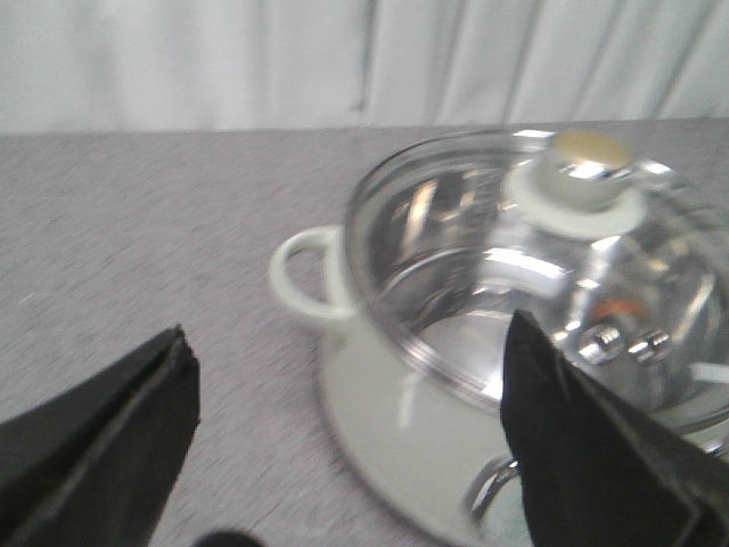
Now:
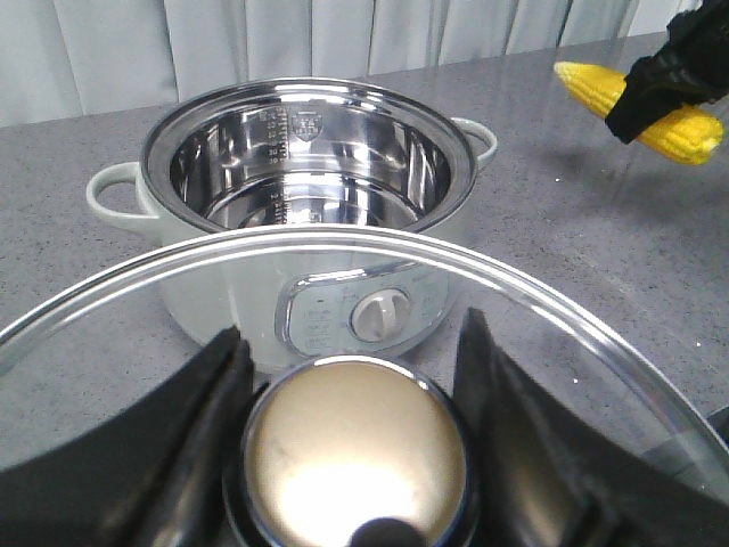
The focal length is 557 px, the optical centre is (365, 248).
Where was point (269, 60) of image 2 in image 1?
[465, 97]
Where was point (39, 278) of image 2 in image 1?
[195, 316]
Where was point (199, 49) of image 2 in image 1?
[398, 76]
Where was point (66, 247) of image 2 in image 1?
[228, 284]
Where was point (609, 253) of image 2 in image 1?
out of view
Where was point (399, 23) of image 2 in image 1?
[627, 71]
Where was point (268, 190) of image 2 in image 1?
[459, 268]
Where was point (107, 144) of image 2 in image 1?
[286, 166]
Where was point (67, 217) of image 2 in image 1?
[234, 246]
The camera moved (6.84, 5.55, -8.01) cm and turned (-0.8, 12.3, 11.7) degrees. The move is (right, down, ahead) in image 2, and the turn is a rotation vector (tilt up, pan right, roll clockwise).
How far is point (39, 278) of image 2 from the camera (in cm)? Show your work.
Same point in image 1: (195, 316)
Lens distortion: small
Corrected for the turn = (195, 316) rotated by (0.8, -12.3, -11.7) degrees = (73, 363)
Shift in y = 363 − 278 = 85 px
Pixels from centre = 363 − 248 = 115 px
Depth = (focal length × move down − pixels from centre × move ahead) / shift = (557 × 5.55 − 115 × (-8.01)) / 85 = (3091.35 − (-921.15)) / 85 = 4012.5 / 85 = 47.2 cm
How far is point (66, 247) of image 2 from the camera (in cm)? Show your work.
Same point in image 1: (228, 284)
Lens distortion: small
Corrected for the turn = (228, 284) rotated by (0.8, -12.3, -11.7) degrees = (104, 321)
Shift in y = 321 − 247 = 74 px
Pixels from centre = 321 − 248 = 73 px
Depth = (focal length × move down − pixels from centre × move ahead) / shift = (557 × 5.55 − 73 × (-8.01)) / 74 = (3091.35 − (-584.73)) / 74 = 3676.08 / 74 = 49.7 cm
